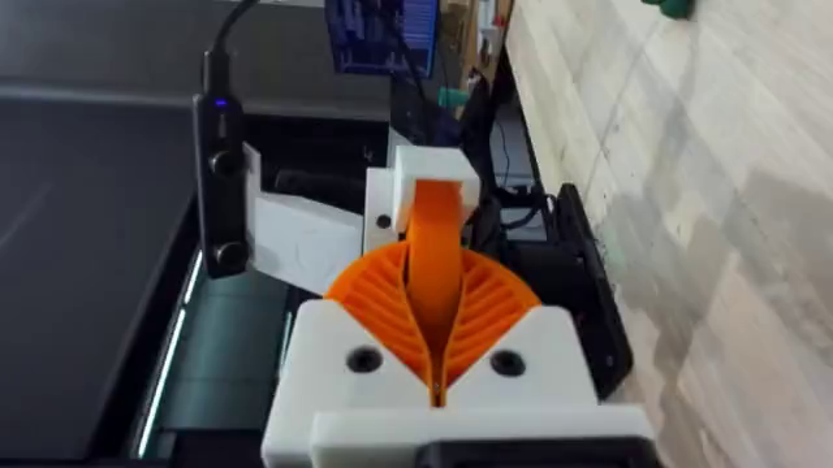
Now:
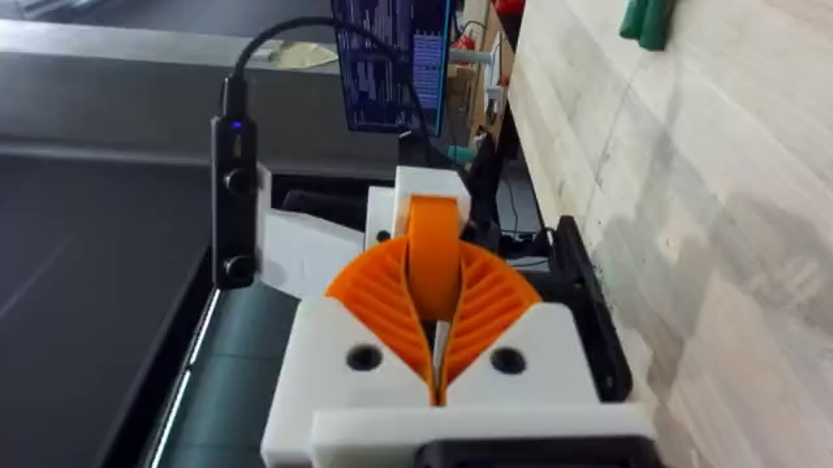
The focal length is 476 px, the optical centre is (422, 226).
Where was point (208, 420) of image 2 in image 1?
[207, 358]
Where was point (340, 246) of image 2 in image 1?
[337, 230]
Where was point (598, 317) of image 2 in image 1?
[599, 295]
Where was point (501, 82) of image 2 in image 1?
[497, 22]
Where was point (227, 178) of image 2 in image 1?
[212, 161]
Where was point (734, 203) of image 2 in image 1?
[754, 196]
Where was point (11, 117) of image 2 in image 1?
out of view
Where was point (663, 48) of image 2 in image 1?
[686, 16]
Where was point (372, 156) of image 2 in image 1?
[360, 97]
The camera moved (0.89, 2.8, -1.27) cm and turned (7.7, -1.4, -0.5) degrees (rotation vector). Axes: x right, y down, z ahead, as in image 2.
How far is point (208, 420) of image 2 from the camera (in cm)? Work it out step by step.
Same point in image 1: (207, 358)
Lens distortion: small
Corrected for the turn = (207, 358) rotated by (-7.7, 1.4, 0.5) degrees = (210, 426)
Disparity in y = 426 − 420 = 6 px, too small to triangulate
Depth ≈ 283.6 cm
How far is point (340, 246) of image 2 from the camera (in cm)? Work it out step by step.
Same point in image 1: (337, 230)
Lens distortion: small
Corrected for the turn = (337, 230) rotated by (-7.7, 1.4, 0.5) degrees = (348, 294)
Disparity in y = 294 − 246 = 48 px
Pixels from centre = 294 − 226 = 68 px
Depth = (focal length × move down − pixels from centre × move ahead) / disparity = (476 × 2.8 − 68 × (-1.27)) / 48 = (1332.8 − (-86.36)) / 48 = 1419.16 / 48 = 29.6 cm
